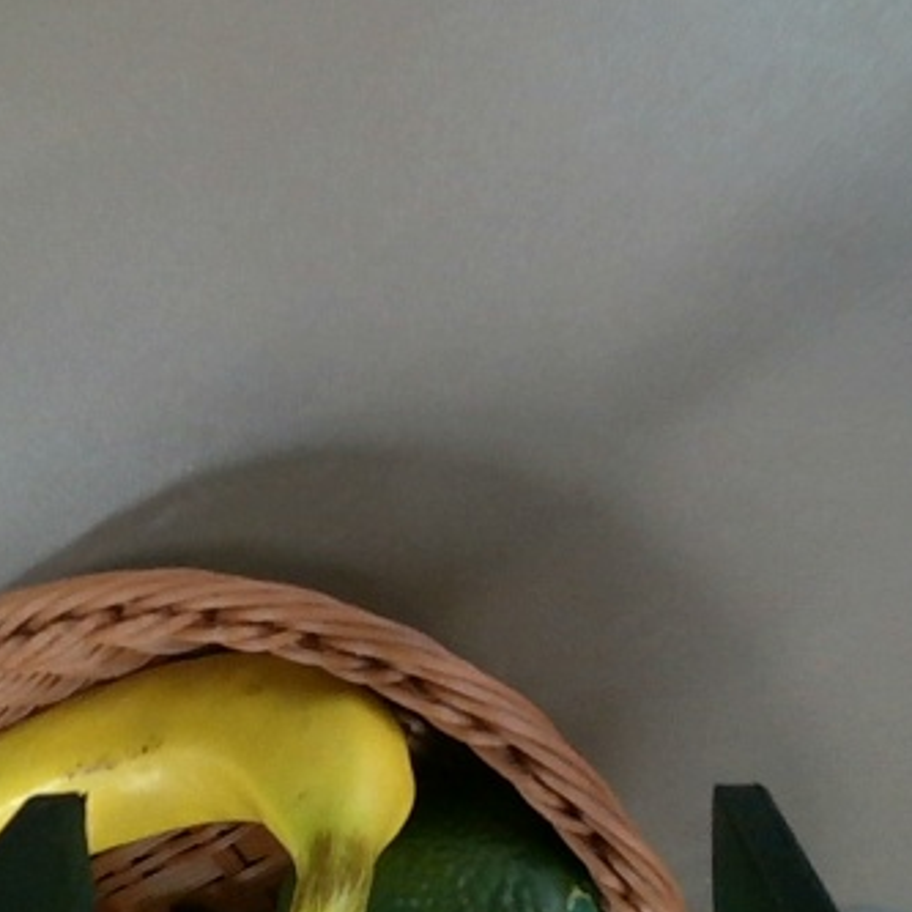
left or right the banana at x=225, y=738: Left.
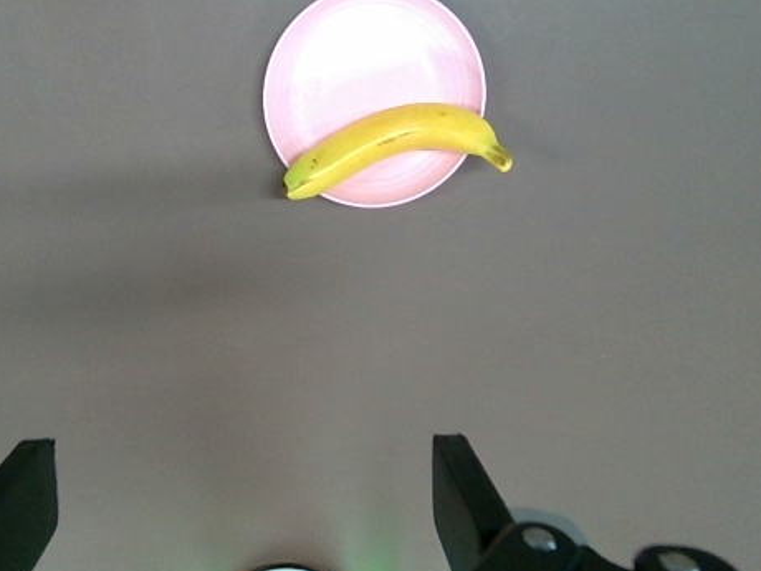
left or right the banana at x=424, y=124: Right.
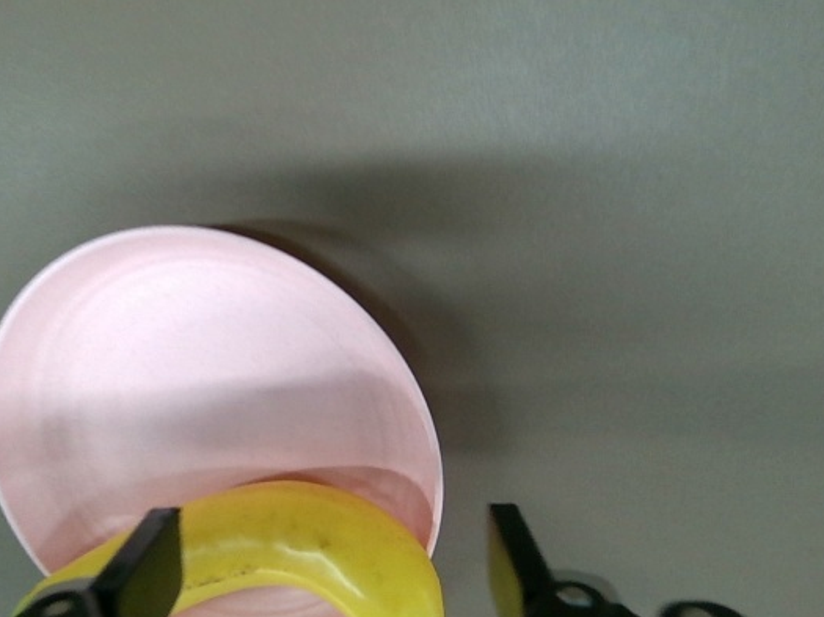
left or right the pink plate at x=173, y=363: Left.
